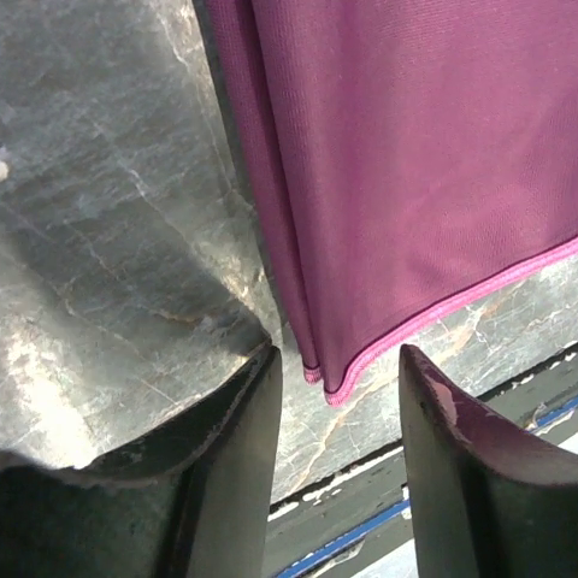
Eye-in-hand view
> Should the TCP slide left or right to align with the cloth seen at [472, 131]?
Right.
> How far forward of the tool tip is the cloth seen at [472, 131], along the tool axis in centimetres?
3.9 cm.
